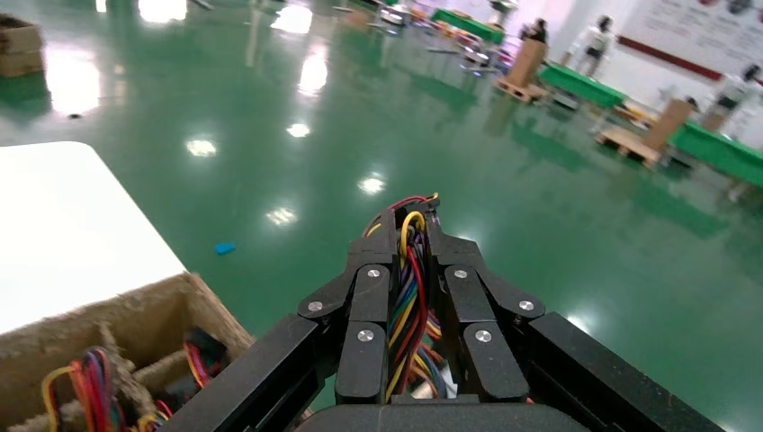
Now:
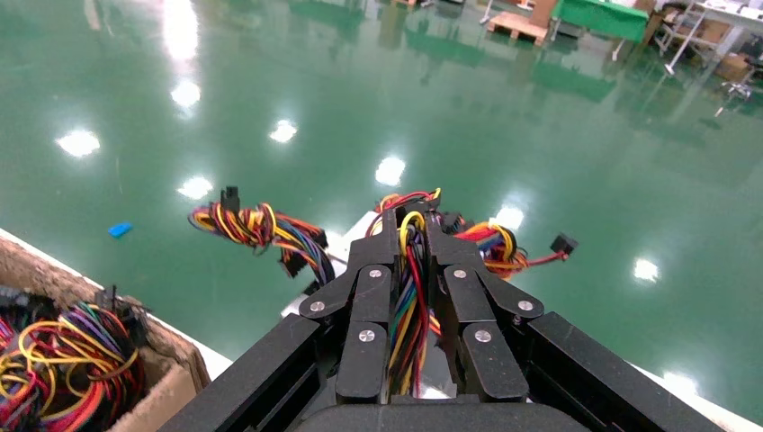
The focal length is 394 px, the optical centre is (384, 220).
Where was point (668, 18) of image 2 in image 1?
out of view
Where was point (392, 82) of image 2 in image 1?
[488, 167]
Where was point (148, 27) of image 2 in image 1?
[290, 77]
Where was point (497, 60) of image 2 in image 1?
[598, 171]
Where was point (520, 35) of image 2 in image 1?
[630, 153]
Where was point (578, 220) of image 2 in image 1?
[656, 362]
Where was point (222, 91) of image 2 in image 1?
[334, 141]
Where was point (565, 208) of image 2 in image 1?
[642, 343]
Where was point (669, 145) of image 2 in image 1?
out of view
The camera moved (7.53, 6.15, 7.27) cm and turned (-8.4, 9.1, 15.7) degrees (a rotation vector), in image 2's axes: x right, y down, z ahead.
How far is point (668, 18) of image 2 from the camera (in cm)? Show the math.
Match in image 1: out of view, so can't triangulate
Depth ≈ 600.6 cm
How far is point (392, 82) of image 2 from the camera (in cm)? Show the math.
Match in image 1: (488, 167)
Lens distortion: small
Without the rotation = (488, 167) rotated by (8.4, -9.1, -15.7) degrees = (400, 91)
Disparity in y = 91 − 82 = 9 px, too small to triangulate
Depth ≈ 337.2 cm
